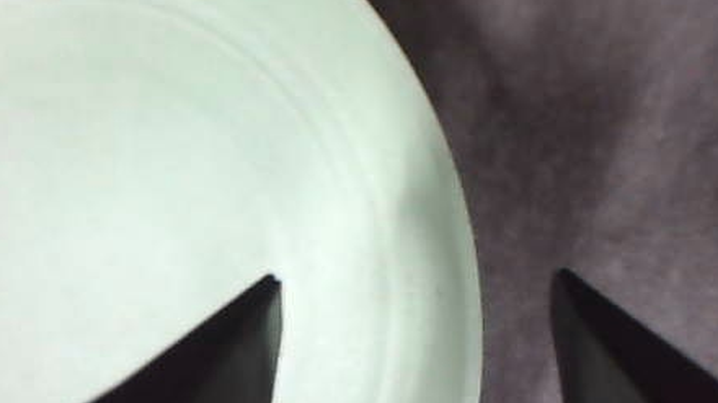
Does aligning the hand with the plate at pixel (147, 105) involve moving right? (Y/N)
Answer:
N
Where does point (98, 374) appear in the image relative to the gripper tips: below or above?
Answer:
below
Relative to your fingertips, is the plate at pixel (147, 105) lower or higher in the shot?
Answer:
higher
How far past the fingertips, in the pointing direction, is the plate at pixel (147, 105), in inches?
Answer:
2.4 in
